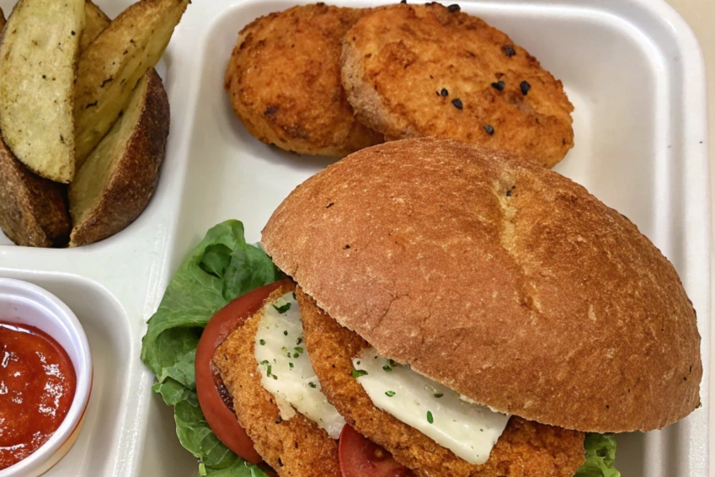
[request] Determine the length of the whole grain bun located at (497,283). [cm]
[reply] roughly 10.4 cm
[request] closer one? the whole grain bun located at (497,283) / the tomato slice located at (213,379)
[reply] the whole grain bun
